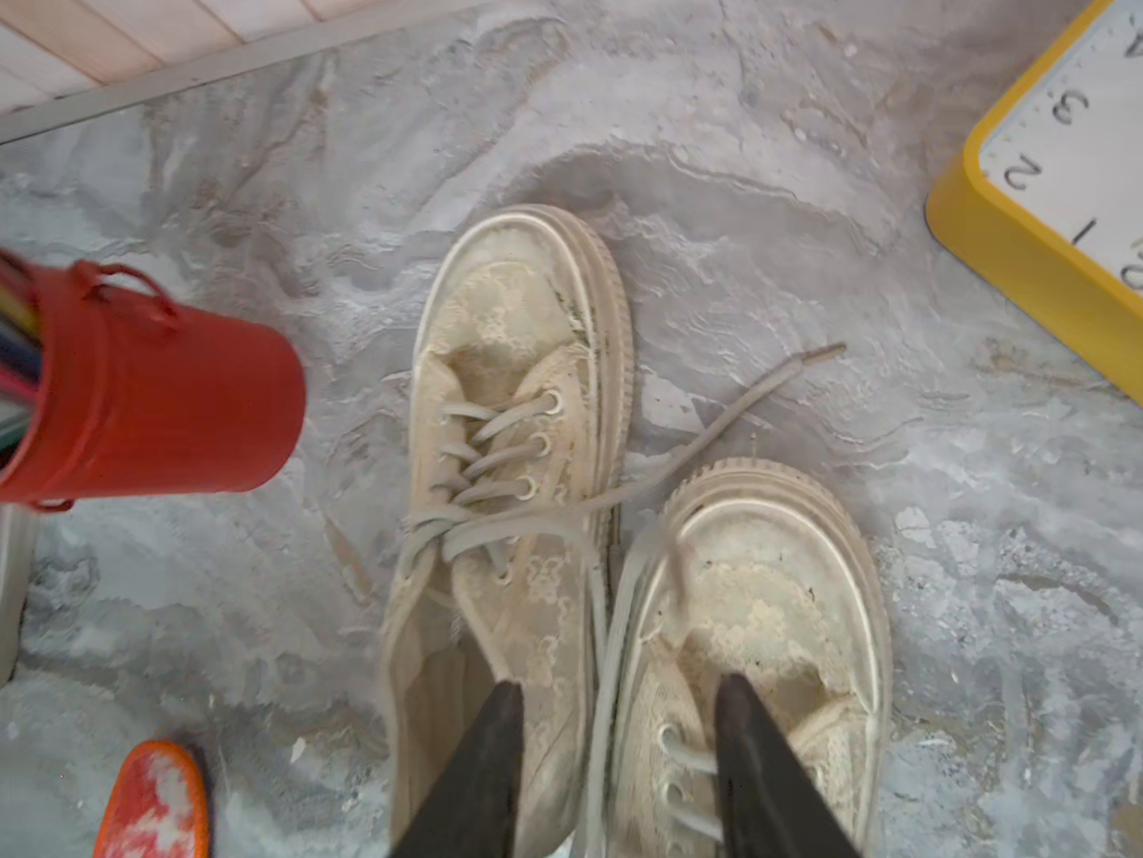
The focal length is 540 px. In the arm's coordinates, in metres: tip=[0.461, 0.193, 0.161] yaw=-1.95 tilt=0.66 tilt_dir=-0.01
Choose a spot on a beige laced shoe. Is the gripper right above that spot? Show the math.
Beige laced shoe: pixel (523, 348)
Spot straight below the gripper: (706, 597)
Offset right in the picture ≈ -0.074 m
Offset up in the picture ≈ 0.089 m
Picture right, in the arm's axes = (cos(yaw), sin(yaw)) = (cos(-1.95), sin(-1.95)) = (-0.370, -0.929)
Picture up, in the arm's axes = (-sin(yaw), cos(yaw)) = (0.929, -0.370)
Move = offset right × picture right + offset up × picture up = -0.074 × (-0.370, -0.929) + 0.089 × (0.929, -0.370) = (0.110, 0.036) m
Goal = tip + move = (0.461, 0.193) + (0.110, 0.036) = (0.571, 0.229) m
Distance to move = √(0.110² + 0.036²) = 0.116 m
Lined up (within 0.02 m)? 0.116 ≥ 0.02, so no
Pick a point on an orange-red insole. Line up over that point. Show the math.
Orange-red insole: pixel (151, 847)
Spot straight below the gripper: (706, 597)
Offset right in the picture ≈ -0.306 m
Offset up in the picture ≈ -0.145 m
Picture right, in the arm's axes = (cos(yaw), sin(yaw)) = (cos(-1.95), sin(-1.95)) = (-0.370, -0.929)
Picture up, in the arm's axes = (-sin(yaw), cos(yaw)) = (0.929, -0.370)
Move = offset right × picture right + offset up × picture up = -0.306 × (-0.370, -0.929) + (-0.145) × (0.929, -0.370) = (-0.021, 0.338) m
Goal = tip + move = (0.461, 0.193) + (-0.021, 0.338) = (0.440, 0.531) m
Distance to move = √((-0.021)² + 0.338²) = 0.339 m
Lined up before the move (within 0.02 m)? 0.339 ≥ 0.02, so no
